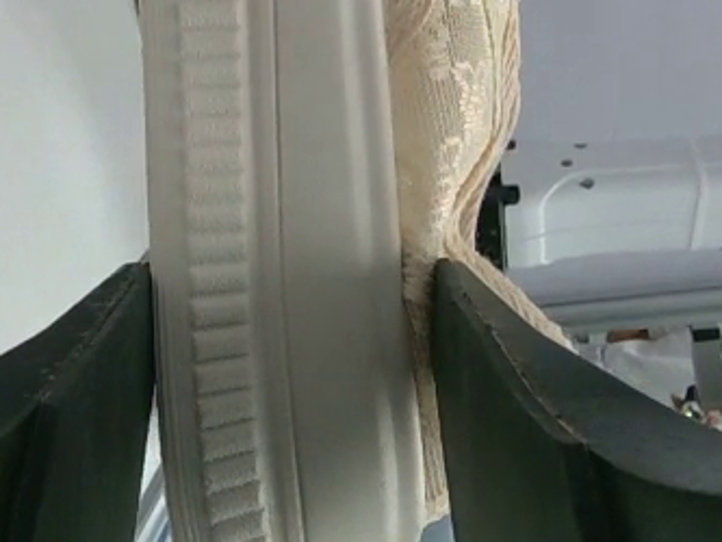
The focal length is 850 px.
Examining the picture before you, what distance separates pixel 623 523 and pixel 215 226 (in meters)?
0.08

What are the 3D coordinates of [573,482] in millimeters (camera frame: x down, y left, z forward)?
(16, -16, 67)

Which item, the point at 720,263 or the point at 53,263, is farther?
the point at 720,263

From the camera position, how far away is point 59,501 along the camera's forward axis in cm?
8.3

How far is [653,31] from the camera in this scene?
2.453ft

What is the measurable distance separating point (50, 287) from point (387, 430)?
8.54 inches

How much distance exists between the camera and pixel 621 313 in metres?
0.81

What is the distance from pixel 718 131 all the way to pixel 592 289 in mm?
183

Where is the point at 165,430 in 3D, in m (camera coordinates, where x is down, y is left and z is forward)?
(0.024, 0.030, 0.132)

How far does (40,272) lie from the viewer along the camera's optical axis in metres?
0.31

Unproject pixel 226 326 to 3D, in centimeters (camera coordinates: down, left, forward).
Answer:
(0.8, 2.1, 12.9)

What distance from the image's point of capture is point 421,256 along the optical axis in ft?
0.49

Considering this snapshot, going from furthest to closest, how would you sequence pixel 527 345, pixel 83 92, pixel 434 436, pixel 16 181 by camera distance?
pixel 83 92
pixel 16 181
pixel 434 436
pixel 527 345

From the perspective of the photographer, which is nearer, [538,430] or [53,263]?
[538,430]

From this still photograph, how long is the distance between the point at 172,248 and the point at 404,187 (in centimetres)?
4.2

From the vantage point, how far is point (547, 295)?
0.80m

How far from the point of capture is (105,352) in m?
0.10

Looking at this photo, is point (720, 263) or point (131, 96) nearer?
point (131, 96)

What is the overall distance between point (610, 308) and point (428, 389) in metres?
0.69

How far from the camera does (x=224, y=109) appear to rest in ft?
0.41

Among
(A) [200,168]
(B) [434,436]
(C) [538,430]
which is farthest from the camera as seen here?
(B) [434,436]

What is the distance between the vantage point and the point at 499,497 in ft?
0.30

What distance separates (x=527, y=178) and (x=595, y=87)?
341 millimetres
